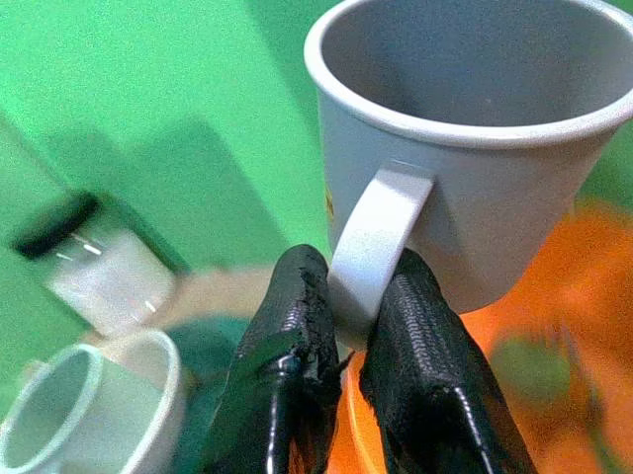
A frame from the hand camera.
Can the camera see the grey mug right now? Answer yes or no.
Yes.

